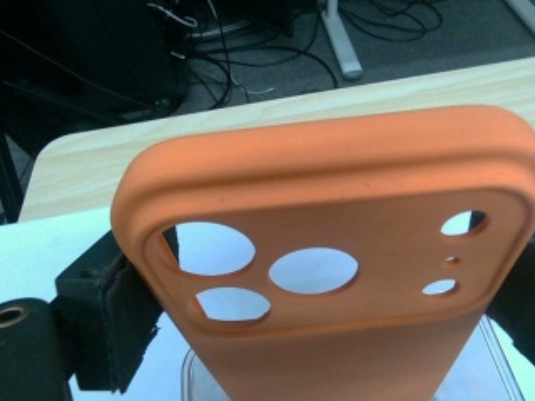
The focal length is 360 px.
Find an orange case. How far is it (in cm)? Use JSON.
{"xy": [351, 186], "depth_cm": 5.4}
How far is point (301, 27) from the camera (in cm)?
149.6
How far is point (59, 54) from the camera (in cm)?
102.4
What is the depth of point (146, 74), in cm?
112.2
